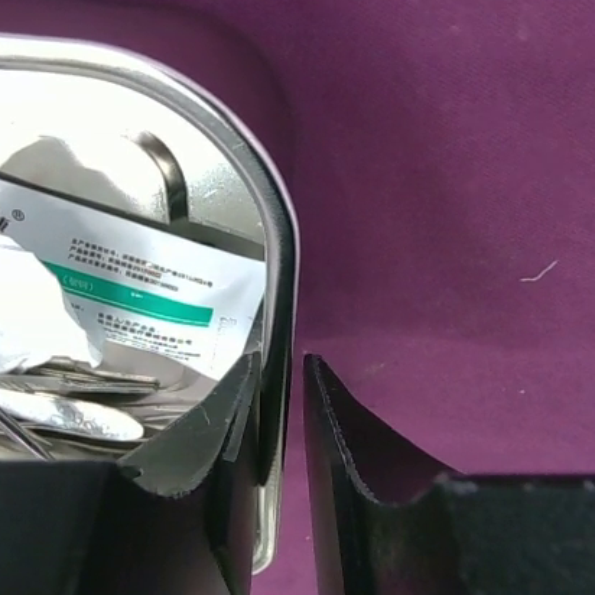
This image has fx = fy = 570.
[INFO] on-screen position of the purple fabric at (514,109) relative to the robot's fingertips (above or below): Above.
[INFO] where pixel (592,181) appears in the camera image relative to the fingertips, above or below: Above.
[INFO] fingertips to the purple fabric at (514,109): 8 cm.
